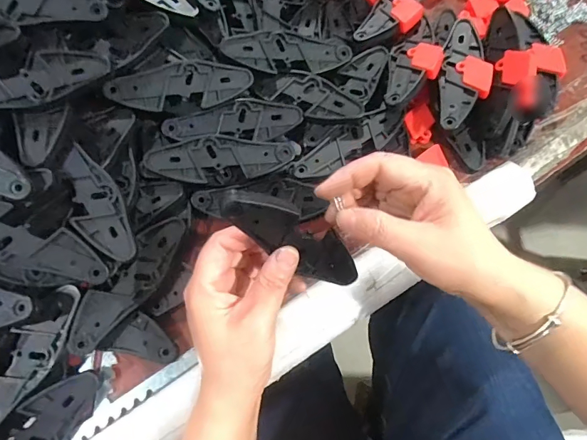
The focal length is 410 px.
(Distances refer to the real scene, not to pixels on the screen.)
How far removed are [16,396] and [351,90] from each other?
0.380 m

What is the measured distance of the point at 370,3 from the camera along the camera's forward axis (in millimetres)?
447

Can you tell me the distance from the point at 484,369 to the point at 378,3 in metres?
0.419

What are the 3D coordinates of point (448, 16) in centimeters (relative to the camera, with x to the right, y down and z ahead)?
(16.5, -21.6, 43.1)

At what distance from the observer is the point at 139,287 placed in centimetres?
32.5

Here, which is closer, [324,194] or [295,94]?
[324,194]

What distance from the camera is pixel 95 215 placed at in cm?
31.4

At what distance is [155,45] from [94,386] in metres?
0.296

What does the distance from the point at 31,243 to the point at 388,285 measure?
0.925ft

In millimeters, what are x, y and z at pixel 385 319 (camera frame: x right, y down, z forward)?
(120, 130, 530)

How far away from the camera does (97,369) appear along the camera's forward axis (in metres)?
0.323

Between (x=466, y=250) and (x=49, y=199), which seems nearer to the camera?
(x=466, y=250)

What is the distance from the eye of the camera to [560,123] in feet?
1.371

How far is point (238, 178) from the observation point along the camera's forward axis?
1.197 ft

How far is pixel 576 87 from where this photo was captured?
43.5 centimetres

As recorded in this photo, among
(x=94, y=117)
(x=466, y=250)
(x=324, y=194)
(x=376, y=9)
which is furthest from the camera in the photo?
(x=376, y=9)

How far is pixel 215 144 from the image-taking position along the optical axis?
0.354m

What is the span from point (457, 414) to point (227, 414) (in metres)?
0.295

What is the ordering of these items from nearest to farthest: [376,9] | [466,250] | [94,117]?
[466,250], [94,117], [376,9]

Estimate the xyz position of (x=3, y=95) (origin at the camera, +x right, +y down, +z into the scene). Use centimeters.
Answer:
(-21.9, -9.4, 30.5)

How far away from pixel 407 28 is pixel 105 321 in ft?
1.285

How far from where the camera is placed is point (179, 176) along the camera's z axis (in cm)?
34.8
